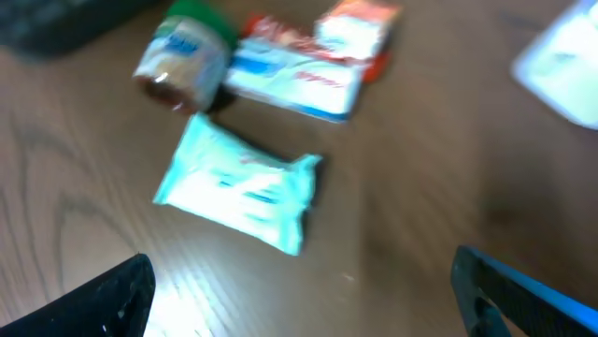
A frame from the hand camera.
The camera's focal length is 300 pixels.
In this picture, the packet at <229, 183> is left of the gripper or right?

Left.

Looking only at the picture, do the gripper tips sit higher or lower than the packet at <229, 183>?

Lower.

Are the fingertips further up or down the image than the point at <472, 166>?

Down.

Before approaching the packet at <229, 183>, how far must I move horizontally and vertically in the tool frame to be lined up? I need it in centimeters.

Left 5.7 cm, down 4.7 cm.

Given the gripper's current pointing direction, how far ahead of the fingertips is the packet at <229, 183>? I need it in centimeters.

About 15.3 cm.

